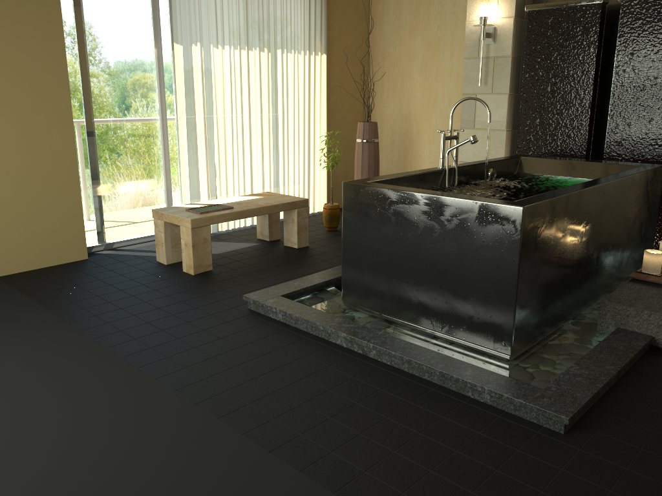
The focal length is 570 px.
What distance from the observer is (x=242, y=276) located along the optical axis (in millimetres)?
3976

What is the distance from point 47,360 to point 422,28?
4.66 metres

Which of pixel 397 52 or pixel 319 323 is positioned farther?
pixel 397 52

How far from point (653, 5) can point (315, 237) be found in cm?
310

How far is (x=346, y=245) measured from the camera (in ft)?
10.7

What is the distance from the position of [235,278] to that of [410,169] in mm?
2900

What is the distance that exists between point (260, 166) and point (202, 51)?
1172 mm

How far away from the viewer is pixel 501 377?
93.5 inches

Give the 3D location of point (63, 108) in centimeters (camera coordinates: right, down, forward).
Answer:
(-191, -93, 408)

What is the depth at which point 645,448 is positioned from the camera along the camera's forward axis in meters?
2.03

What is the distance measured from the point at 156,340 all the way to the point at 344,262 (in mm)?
1101

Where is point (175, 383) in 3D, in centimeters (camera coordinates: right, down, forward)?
(-68, 63, 249)

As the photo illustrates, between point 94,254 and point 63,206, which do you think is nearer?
point 63,206

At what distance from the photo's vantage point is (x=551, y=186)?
3.76m

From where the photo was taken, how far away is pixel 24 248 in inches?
159

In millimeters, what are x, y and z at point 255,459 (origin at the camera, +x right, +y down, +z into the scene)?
(-261, 758, 1972)

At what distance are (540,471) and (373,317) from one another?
55.6 inches

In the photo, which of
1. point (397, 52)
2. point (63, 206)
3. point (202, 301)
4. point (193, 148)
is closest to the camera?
point (202, 301)

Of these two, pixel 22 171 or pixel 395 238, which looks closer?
pixel 395 238

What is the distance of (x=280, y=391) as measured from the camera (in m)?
2.43

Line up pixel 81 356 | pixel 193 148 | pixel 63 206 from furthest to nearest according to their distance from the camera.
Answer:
pixel 193 148 → pixel 63 206 → pixel 81 356

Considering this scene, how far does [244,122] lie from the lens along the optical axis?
5183 mm

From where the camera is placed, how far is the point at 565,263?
2.93m
